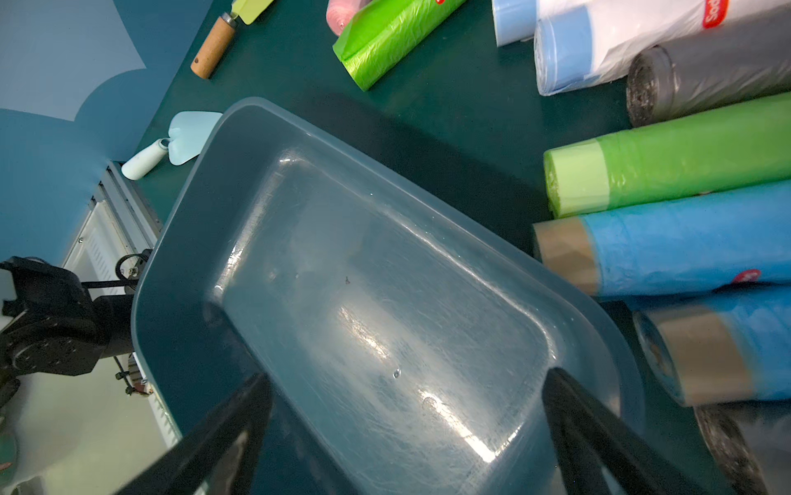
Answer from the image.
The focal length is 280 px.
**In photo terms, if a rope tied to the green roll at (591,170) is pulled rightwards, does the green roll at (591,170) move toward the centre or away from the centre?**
Away from the centre

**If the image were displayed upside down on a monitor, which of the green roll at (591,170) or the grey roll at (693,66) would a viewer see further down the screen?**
The grey roll

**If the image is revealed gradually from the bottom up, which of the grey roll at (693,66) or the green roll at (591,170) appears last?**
The grey roll

